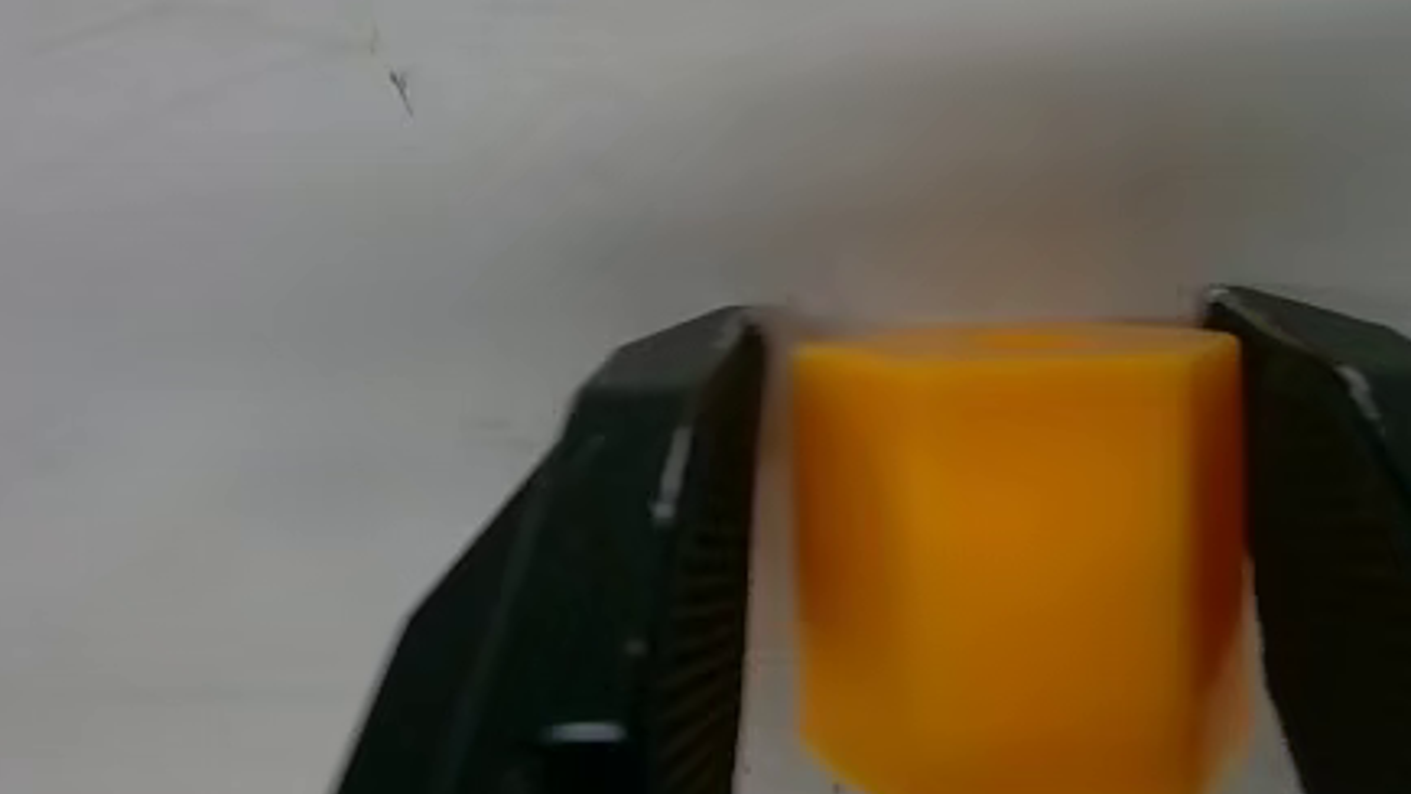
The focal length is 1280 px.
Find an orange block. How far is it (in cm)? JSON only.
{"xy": [1015, 567], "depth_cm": 7.9}
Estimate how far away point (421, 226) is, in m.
0.10
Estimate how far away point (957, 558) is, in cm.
7.9
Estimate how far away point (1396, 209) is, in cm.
9.6
